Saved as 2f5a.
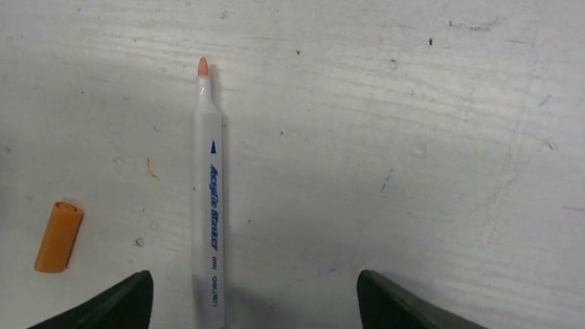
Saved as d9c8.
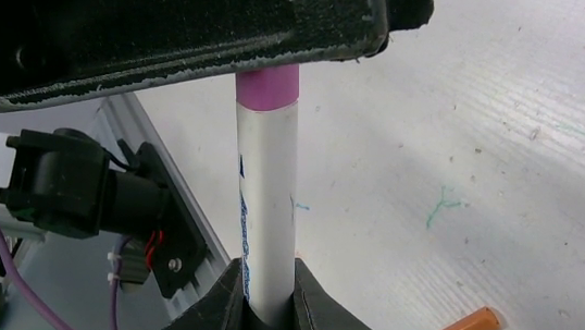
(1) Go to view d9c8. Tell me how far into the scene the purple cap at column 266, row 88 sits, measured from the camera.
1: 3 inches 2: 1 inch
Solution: 1
